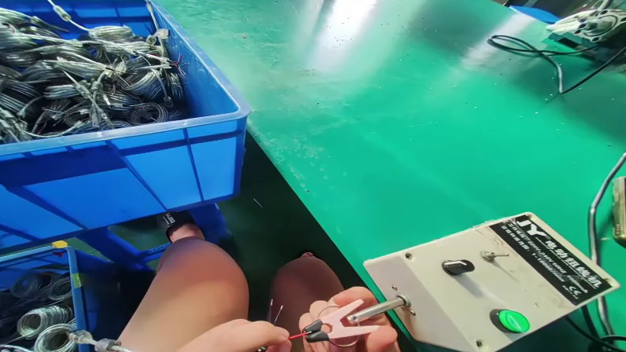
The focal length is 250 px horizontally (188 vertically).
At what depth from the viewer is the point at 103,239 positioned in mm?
549

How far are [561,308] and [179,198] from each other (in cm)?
44.1

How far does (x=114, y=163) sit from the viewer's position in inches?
8.86

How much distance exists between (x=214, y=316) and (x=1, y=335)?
0.968 metres

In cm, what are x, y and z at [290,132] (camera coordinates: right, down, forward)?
(-3.3, -7.8, 35.3)

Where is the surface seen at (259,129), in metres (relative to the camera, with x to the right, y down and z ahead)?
(-0.075, -0.084, 0.345)

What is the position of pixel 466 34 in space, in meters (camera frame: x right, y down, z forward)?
(0.381, -0.478, 0.810)

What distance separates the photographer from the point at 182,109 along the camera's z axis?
1.656ft

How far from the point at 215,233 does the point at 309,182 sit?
0.616 metres

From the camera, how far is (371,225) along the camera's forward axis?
0.908 ft

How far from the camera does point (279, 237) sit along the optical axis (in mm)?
1004

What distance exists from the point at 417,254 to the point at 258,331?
137mm

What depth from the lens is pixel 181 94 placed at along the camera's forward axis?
1.641 feet

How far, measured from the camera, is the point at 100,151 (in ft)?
0.685

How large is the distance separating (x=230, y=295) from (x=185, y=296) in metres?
0.049

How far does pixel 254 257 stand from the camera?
36.28 inches

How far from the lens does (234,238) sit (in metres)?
0.910
